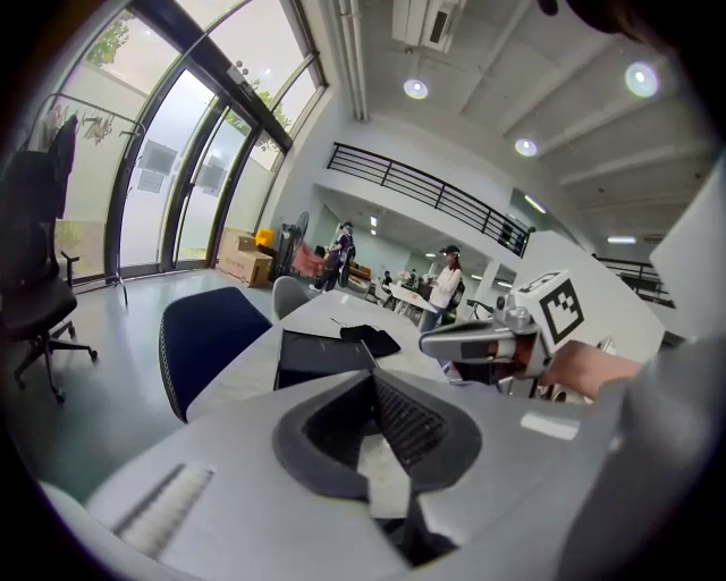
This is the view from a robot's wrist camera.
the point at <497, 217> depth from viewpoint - 11.7ft.
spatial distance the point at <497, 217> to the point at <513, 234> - 2.4ft.
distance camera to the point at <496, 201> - 11.3ft.
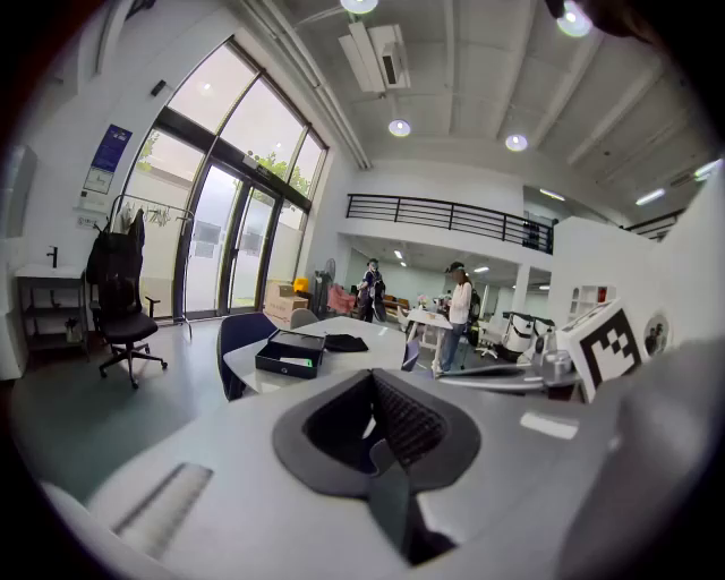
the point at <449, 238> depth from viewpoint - 12.2ft.
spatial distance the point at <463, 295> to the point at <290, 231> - 11.4ft.
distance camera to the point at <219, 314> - 7.4ft.
